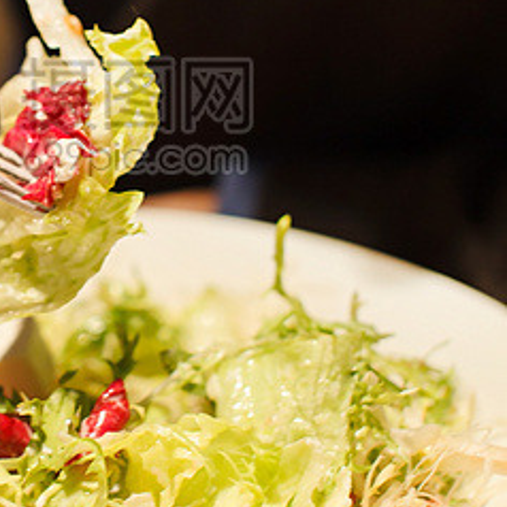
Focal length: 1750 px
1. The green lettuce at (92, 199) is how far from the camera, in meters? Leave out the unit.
0.45
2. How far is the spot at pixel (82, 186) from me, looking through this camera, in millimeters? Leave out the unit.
447
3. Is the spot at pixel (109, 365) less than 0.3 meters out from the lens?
no
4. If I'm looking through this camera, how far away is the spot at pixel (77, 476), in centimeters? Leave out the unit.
43
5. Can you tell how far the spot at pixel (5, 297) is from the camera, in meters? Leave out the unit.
0.46
